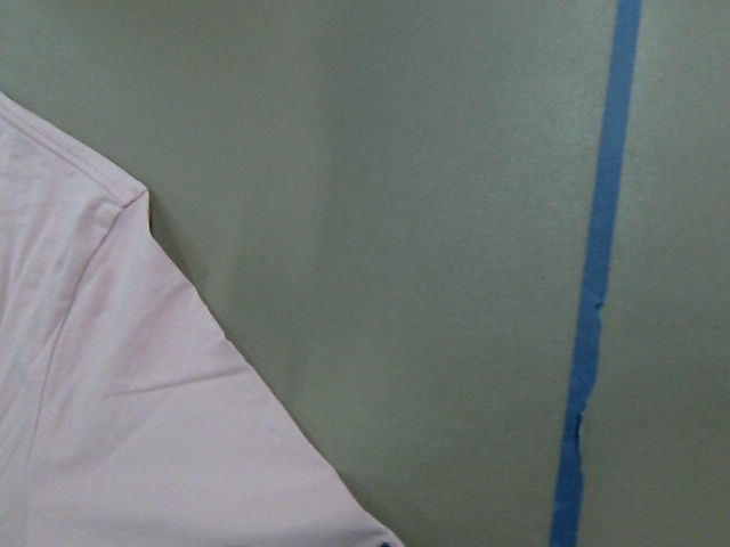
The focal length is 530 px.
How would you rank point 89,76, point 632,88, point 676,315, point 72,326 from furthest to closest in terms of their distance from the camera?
point 89,76
point 72,326
point 632,88
point 676,315

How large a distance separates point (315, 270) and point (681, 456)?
0.541 feet

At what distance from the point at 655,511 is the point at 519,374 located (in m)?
0.070

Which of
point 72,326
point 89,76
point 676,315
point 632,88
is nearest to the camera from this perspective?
point 676,315

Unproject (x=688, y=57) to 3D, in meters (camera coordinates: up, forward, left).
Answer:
(0.094, 0.230, -0.141)

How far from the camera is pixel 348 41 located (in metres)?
0.259

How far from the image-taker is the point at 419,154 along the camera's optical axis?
0.242 m

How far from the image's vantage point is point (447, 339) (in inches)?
8.81

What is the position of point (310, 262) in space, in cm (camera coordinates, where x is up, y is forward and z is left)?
(0.4, 24.0, 2.5)

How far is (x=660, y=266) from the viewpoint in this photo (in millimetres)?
216

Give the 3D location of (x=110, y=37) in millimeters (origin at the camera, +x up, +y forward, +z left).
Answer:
(126, 282, 138)

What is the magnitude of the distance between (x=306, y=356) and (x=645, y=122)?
0.179 metres

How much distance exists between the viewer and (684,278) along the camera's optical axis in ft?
0.699

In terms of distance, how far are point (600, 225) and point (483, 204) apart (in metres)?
0.049

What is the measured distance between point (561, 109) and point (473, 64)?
46 mm

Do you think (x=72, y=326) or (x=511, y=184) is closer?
(x=511, y=184)

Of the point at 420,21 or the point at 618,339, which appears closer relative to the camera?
the point at 618,339

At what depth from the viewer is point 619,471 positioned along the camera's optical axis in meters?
0.204

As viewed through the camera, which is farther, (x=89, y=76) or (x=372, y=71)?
(x=89, y=76)

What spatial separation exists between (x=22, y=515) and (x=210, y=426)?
3.77 inches

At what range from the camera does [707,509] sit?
0.196m

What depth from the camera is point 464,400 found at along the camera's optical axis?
21.8cm

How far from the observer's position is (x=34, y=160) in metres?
0.275
